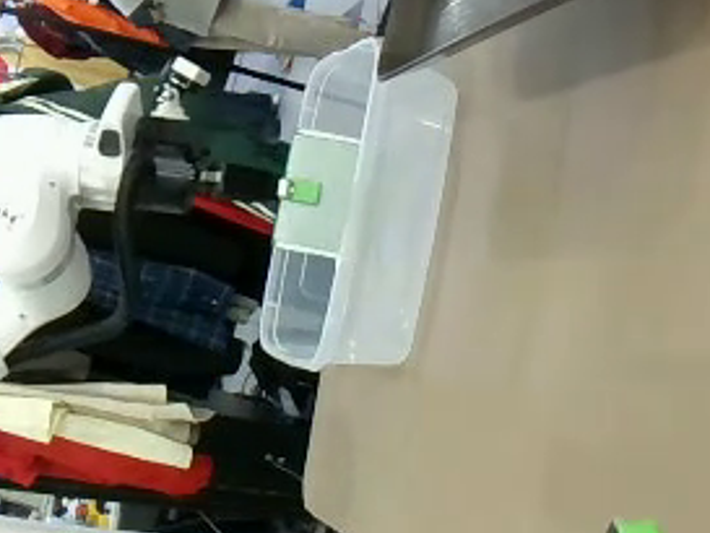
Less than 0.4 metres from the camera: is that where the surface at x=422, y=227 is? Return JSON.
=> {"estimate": false}
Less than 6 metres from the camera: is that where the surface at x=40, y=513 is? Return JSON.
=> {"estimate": true}
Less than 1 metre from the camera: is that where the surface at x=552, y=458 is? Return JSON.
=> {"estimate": true}
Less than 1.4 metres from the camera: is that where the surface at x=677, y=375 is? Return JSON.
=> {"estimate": true}
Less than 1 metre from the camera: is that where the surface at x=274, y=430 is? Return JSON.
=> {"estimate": false}
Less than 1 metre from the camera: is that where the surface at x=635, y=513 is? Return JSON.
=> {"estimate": true}
